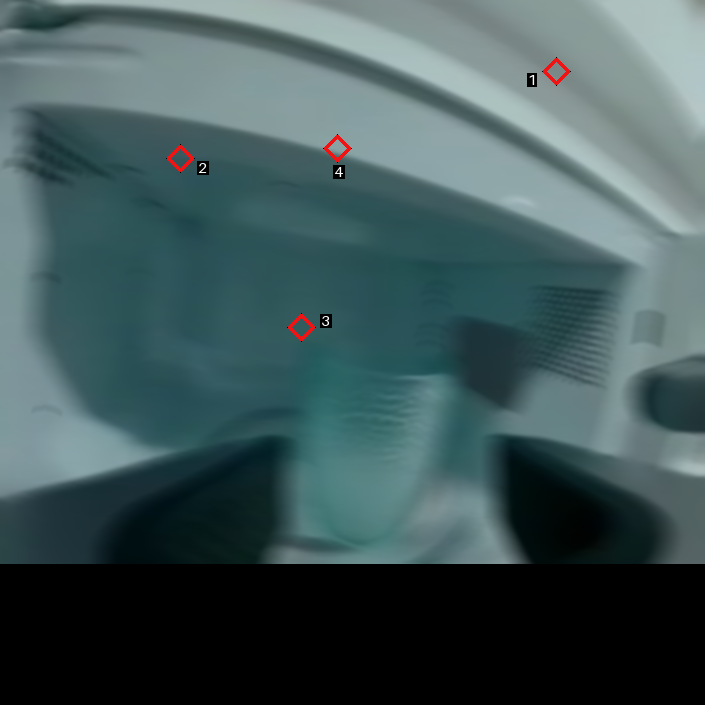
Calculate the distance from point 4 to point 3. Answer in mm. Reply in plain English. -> From point 4 to point 3 it is 283 mm.
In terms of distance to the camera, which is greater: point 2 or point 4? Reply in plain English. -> Between point 4 and point 2, the one that lies farther from the camera is point 2.
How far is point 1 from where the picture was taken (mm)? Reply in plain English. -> Point 1 sits 499 mm from the camera.
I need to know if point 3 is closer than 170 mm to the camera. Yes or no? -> no
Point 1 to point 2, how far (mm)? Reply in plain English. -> distance from point 1 to point 2 is roughly 761 mm
